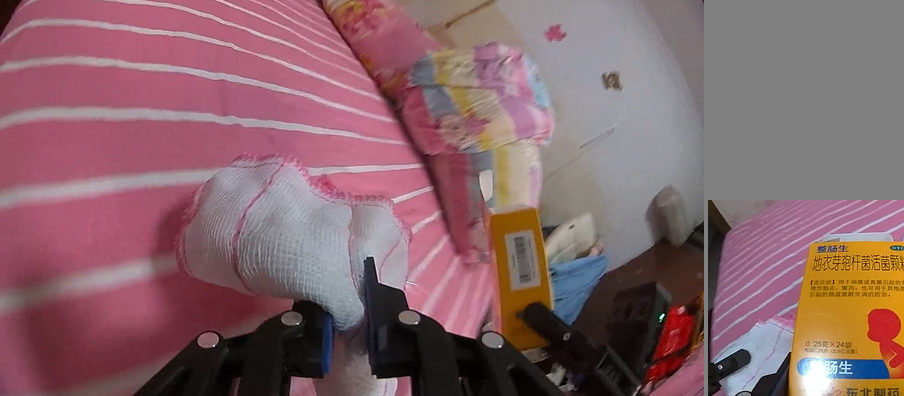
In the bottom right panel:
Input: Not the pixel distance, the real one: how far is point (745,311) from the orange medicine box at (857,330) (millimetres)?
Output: approx 458 millimetres
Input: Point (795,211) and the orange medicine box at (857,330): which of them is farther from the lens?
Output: point (795,211)
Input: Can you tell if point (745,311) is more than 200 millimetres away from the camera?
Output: Yes.
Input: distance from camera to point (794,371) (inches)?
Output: Around 3.8 inches.
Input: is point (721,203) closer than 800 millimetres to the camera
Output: No.
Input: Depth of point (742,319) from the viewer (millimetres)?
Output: Depth: 506 millimetres.
